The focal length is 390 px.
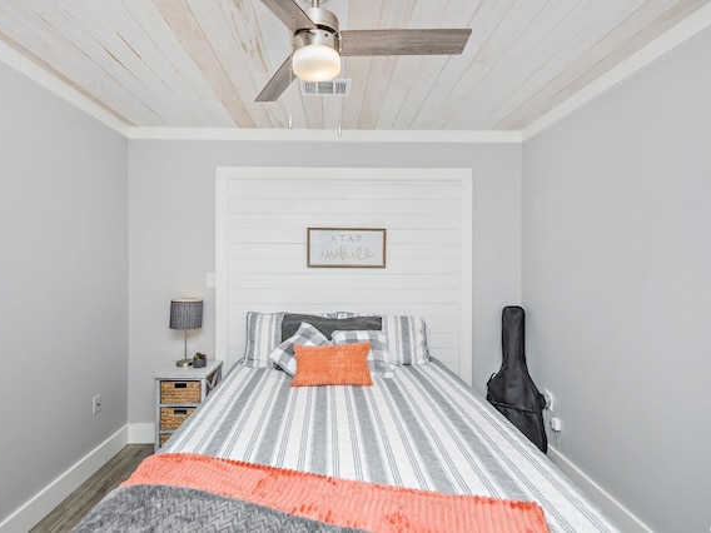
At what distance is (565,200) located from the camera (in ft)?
8.78

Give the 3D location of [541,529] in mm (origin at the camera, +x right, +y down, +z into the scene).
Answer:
(485, 690, 1048)

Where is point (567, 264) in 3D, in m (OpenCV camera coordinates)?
(1.40, -0.01, 2.65)

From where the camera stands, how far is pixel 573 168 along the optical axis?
2570 millimetres

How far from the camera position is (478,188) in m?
3.25

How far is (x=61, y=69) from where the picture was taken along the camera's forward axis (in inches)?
83.0

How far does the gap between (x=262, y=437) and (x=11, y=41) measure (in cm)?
222

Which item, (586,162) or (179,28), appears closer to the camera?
(179,28)

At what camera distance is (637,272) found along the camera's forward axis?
2.07 m

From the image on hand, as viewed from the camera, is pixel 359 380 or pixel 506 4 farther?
pixel 359 380

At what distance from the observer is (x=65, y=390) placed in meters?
2.35

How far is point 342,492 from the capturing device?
1.20m

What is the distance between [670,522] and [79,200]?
3.66m

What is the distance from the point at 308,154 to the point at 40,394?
2365 millimetres

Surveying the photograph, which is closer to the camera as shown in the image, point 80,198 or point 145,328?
point 80,198

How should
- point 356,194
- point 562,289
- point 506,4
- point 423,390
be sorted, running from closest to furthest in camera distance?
point 506,4 < point 423,390 < point 562,289 < point 356,194

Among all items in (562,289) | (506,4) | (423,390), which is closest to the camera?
(506,4)

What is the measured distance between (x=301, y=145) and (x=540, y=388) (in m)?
2.60

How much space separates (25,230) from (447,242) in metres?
2.79

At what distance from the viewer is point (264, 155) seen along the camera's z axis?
315 cm

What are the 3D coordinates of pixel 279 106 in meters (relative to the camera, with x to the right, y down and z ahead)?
(-0.51, -1.07, 2.62)

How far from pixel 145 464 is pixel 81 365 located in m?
1.55

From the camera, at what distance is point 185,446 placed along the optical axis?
1.53 m
